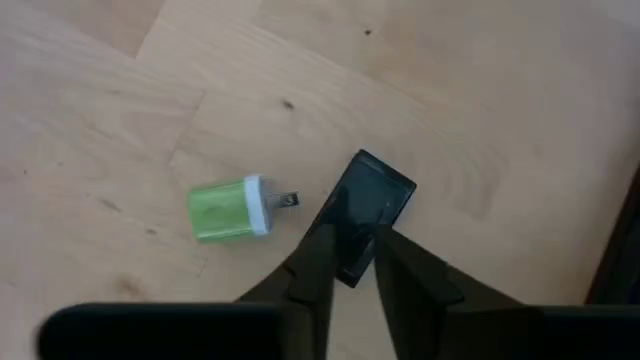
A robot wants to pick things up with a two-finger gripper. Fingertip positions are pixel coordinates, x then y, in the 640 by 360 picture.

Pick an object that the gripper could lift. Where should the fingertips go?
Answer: [[228, 163], [244, 258]]

